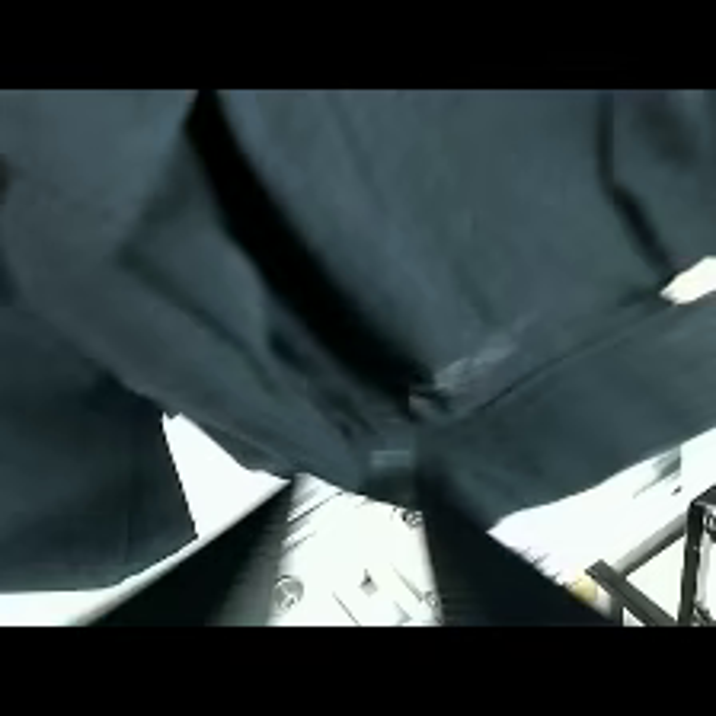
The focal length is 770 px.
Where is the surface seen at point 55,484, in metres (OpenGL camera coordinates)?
(-0.095, -0.039, -0.263)

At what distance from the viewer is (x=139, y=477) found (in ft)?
0.910

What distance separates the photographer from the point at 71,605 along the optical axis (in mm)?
316

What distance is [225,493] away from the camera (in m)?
0.336

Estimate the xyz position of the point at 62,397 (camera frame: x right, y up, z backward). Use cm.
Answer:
(-8.9, -0.9, -25.1)

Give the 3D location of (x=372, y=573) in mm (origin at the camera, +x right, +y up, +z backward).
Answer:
(20, -107, -401)

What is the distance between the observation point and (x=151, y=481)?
28.0cm

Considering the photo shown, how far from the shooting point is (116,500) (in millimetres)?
276

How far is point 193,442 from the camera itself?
31.8 centimetres

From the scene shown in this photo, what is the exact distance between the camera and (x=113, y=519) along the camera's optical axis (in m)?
0.278

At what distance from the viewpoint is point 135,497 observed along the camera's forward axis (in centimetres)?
27.9

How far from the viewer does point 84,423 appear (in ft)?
0.849
